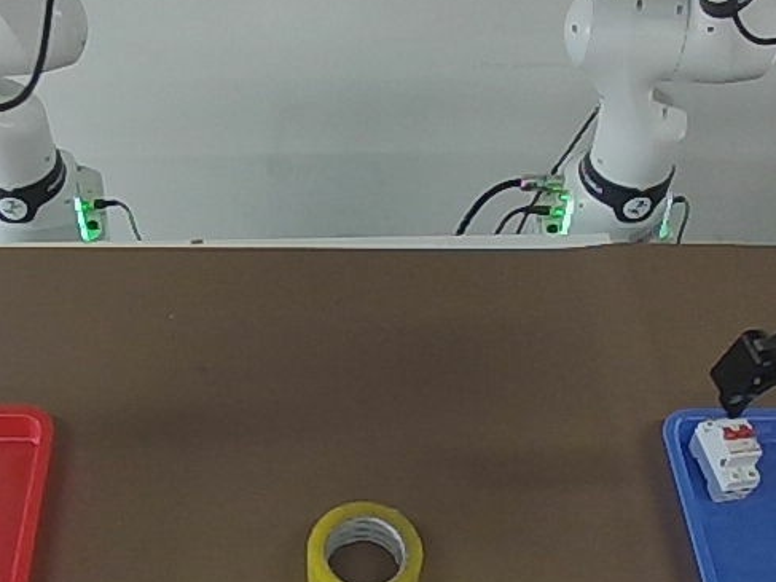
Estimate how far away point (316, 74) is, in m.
1.76
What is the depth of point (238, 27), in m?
1.68
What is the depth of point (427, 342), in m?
1.16
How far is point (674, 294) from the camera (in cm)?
120.6
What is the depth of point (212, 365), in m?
1.13
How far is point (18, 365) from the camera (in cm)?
112.6
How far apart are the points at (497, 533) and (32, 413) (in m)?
0.51
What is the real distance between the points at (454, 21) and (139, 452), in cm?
105.5
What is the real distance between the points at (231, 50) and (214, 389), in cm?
86.2
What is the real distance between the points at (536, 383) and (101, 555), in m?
0.52
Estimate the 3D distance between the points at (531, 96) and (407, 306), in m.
0.84
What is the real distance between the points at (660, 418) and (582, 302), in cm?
19.3
